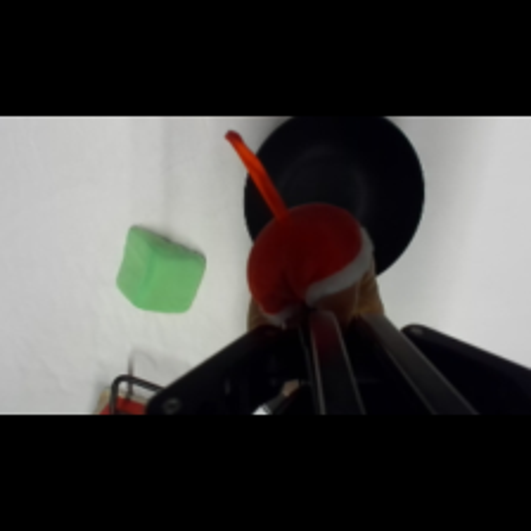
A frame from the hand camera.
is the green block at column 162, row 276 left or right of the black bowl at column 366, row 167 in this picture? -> left
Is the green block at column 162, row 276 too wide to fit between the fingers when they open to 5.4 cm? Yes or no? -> yes
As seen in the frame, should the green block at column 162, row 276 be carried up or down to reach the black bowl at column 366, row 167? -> up
